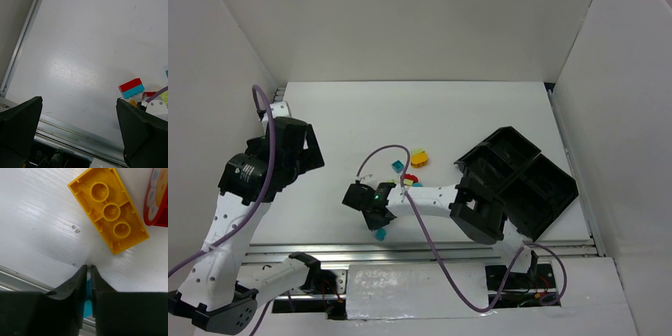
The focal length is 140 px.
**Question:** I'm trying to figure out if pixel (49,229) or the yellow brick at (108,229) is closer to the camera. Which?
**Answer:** The yellow brick at (108,229)

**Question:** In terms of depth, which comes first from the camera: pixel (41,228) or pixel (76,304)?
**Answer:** Pixel (76,304)

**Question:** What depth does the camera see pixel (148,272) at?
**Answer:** 14.2 centimeters

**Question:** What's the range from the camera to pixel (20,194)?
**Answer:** 12.2 centimeters

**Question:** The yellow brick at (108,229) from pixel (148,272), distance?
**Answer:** 7.3 centimeters

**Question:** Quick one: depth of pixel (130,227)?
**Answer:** 10.3 centimeters

